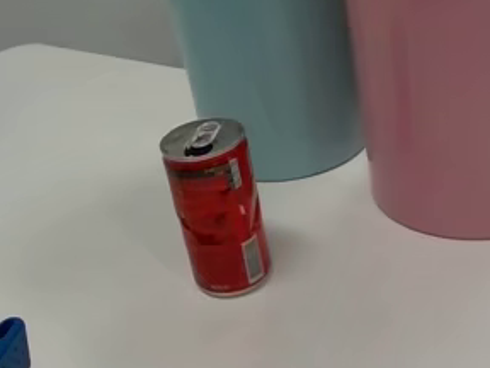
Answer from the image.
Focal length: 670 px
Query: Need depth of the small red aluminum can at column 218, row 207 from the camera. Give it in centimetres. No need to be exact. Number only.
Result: 39
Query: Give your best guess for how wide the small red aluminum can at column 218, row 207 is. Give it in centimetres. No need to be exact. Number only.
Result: 5
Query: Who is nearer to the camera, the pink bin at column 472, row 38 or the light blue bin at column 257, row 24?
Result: pink bin
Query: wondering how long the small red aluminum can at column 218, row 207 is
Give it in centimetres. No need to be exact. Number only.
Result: 11
